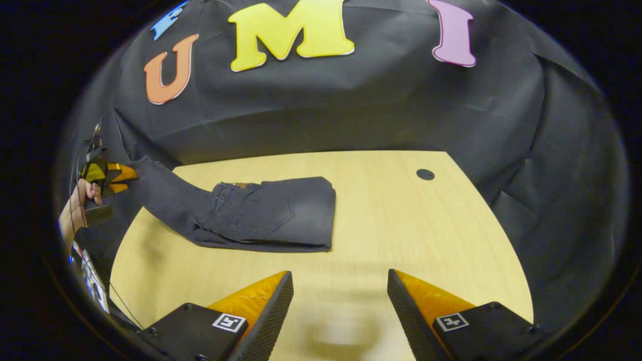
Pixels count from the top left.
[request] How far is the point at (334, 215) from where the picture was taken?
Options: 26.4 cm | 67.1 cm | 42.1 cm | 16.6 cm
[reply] 42.1 cm
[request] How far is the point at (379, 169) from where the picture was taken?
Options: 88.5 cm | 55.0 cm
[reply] 55.0 cm
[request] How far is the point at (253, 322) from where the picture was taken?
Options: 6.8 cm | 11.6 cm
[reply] 6.8 cm
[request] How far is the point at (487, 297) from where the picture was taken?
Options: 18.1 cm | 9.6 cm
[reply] 18.1 cm
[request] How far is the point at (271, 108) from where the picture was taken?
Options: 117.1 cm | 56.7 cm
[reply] 56.7 cm
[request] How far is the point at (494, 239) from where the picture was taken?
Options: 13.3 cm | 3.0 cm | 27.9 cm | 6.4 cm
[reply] 27.9 cm
